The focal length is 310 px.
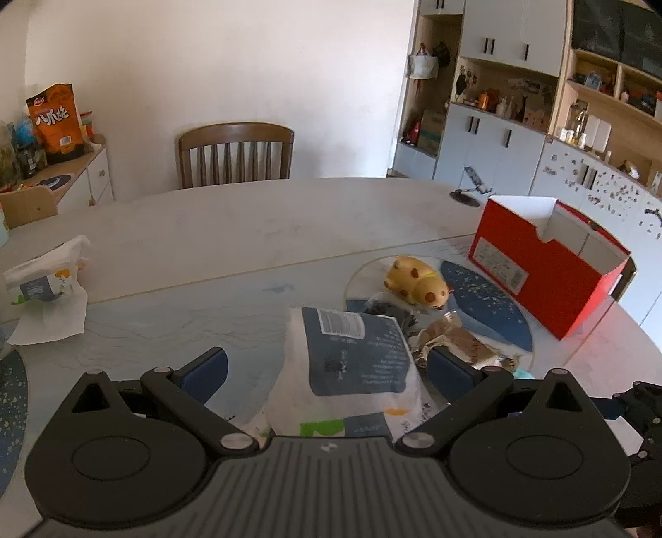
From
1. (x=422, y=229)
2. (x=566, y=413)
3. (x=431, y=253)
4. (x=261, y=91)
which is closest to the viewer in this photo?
(x=566, y=413)

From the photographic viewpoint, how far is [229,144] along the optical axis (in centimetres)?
109.3

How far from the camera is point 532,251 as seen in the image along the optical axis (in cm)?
34.9

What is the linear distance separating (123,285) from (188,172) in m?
0.873

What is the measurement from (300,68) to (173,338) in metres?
1.184

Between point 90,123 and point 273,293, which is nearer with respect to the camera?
point 273,293

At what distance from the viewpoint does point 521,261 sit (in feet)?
1.205

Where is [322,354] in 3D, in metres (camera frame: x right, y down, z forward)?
(-0.003, 0.041, 0.160)

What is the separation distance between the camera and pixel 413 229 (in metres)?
0.521

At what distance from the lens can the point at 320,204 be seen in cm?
55.2

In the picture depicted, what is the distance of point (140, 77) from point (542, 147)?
237.3cm

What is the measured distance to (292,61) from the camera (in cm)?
100.8

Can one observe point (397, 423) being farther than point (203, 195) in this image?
No

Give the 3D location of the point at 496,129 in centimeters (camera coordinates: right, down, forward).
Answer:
(132.7, -115.1, 198.0)

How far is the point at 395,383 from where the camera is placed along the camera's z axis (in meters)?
0.197

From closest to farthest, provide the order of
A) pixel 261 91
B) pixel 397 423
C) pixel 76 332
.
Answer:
pixel 397 423, pixel 76 332, pixel 261 91

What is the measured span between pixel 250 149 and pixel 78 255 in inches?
39.37

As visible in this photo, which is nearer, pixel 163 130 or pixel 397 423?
pixel 397 423

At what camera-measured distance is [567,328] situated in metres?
0.308

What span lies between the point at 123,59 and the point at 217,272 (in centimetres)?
102.2

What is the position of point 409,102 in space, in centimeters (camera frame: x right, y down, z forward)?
(86.3, -183.1, 282.1)

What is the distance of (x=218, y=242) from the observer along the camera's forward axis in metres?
0.414

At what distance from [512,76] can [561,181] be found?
3.749ft
